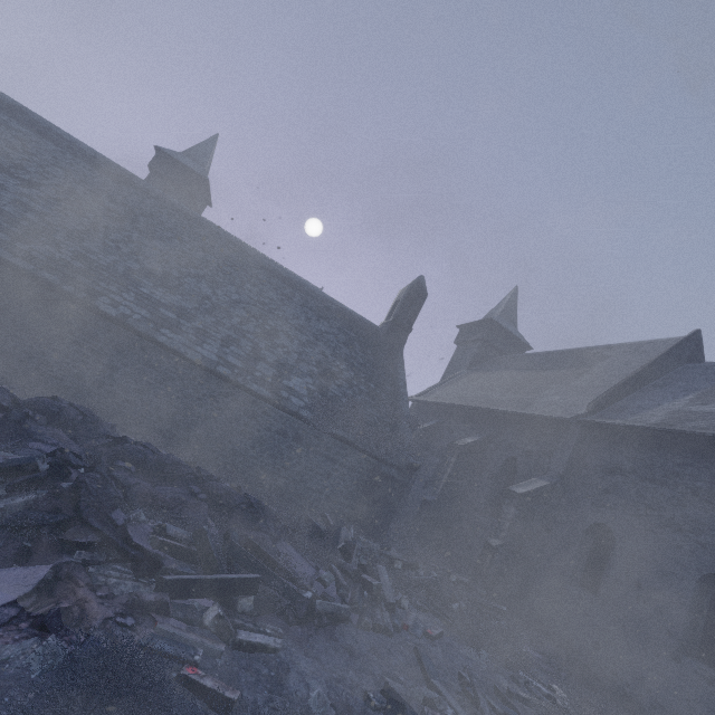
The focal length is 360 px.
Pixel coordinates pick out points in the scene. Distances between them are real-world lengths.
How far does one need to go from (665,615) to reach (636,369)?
9.16 m

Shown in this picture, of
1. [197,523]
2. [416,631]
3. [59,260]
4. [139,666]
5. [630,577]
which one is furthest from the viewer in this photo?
[59,260]

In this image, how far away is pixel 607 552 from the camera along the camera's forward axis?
1048 cm

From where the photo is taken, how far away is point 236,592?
16.5 ft

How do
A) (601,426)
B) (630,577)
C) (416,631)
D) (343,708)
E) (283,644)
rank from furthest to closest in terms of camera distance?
1. (601,426)
2. (630,577)
3. (416,631)
4. (283,644)
5. (343,708)

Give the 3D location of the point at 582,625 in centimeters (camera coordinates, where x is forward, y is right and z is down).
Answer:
(990, 623, 741)

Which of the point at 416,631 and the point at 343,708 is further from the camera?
the point at 416,631

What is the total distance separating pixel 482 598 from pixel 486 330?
19.1 metres

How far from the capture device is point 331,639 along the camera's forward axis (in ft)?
19.1

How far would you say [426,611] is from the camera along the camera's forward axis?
29.4 ft

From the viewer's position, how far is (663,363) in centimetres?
1435

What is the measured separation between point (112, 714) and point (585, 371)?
61.7 ft

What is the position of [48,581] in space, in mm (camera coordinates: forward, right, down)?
(3963, -3424, 2483)

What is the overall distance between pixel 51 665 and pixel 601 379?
17.7 m

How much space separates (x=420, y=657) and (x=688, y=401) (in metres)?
11.6

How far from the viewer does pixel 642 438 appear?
11.0 meters

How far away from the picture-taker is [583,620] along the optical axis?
9930 millimetres

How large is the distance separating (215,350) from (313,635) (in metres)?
8.81

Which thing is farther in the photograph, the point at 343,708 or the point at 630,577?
the point at 630,577

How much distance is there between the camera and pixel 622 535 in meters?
10.2

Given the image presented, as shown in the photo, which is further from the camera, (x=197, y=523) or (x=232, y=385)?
(x=232, y=385)

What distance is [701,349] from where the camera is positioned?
1513cm

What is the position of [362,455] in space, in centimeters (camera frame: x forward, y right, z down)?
(1285, 18, 351)
